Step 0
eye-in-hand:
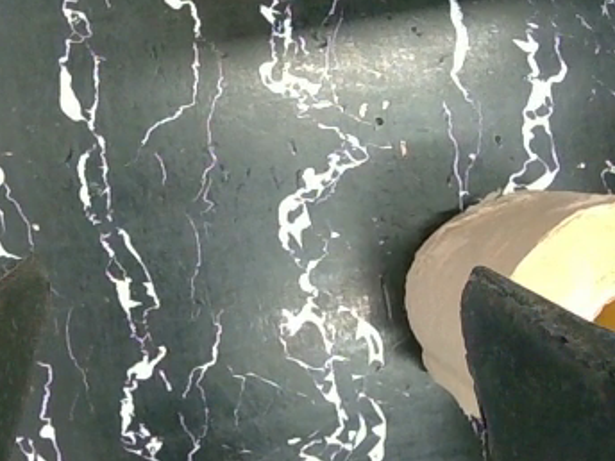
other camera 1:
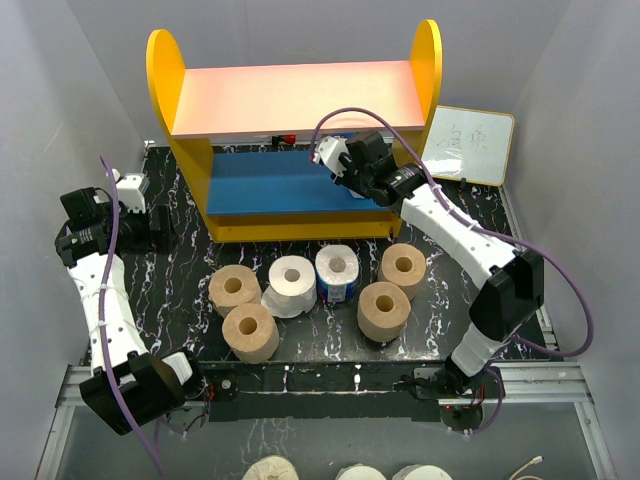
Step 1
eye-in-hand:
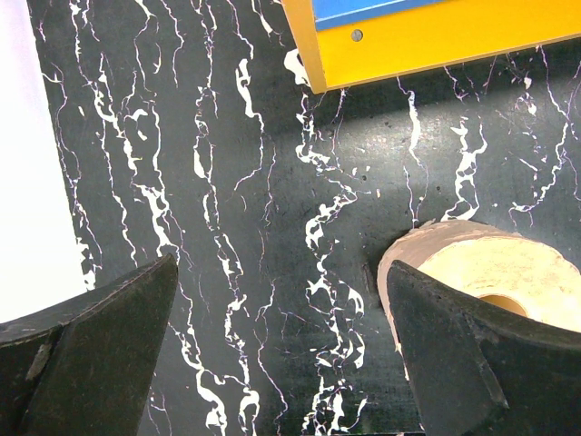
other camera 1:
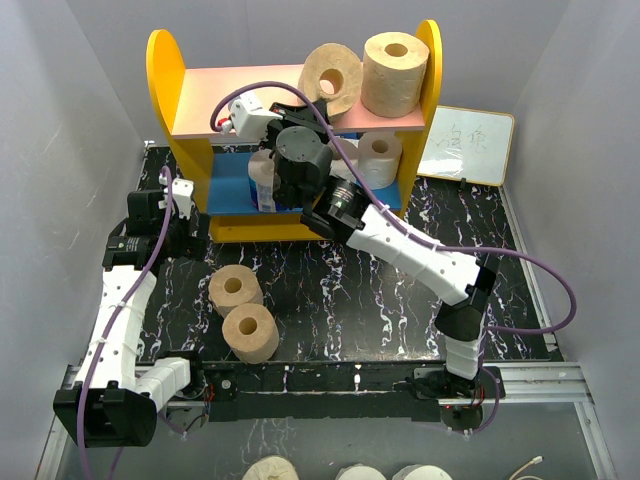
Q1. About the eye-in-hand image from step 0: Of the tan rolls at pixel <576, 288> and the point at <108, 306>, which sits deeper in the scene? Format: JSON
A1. {"estimate": "point at <108, 306>"}

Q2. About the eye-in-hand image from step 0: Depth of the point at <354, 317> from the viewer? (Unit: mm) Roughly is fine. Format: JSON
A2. {"estimate_mm": 366}

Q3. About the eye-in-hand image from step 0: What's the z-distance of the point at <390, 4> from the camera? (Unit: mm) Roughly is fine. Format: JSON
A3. {"estimate_mm": 352}

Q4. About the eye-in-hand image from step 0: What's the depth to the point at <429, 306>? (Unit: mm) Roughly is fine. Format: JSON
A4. {"estimate_mm": 334}

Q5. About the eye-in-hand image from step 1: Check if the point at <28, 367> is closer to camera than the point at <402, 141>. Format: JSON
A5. {"estimate": true}

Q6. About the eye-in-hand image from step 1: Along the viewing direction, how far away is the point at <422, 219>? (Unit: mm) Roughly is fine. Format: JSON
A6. {"estimate_mm": 311}

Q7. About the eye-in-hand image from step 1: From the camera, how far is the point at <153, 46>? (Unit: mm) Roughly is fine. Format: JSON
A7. {"estimate_mm": 331}

